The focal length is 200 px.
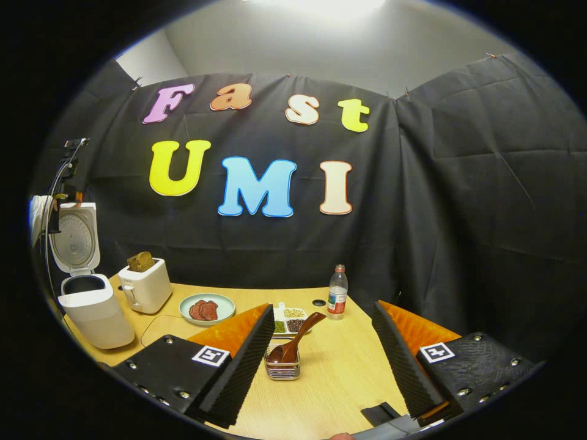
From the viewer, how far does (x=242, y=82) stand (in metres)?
0.852

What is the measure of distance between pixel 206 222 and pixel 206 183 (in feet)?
0.676

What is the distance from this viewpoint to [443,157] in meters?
0.637

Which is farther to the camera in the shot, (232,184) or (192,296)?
(232,184)

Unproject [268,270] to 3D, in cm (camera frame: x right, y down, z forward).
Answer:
(-12.3, 26.5, 88.8)

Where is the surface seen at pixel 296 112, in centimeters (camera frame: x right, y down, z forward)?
(-0.4, -64.9, 90.6)

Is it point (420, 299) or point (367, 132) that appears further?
point (367, 132)

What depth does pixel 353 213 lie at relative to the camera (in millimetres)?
944

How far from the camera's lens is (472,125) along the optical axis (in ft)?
1.504

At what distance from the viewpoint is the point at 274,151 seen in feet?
2.915

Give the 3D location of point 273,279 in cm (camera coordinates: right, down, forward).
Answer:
(-10.0, 31.9, 89.2)

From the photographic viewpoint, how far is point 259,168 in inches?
34.58

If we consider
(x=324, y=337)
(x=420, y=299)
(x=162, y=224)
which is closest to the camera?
(x=324, y=337)

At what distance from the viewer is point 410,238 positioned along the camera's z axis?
0.738 meters

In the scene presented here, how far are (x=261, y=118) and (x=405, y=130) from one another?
2.631ft

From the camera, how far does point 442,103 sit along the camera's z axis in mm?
609

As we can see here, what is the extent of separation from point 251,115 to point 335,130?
0.457 metres

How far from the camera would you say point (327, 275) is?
923mm

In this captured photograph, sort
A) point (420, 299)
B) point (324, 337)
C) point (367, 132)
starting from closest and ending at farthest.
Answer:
point (324, 337) < point (420, 299) < point (367, 132)

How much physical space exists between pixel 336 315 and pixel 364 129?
3.469 ft

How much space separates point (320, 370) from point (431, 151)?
1.045 meters

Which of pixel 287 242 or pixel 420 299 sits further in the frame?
pixel 287 242

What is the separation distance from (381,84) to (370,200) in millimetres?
1484
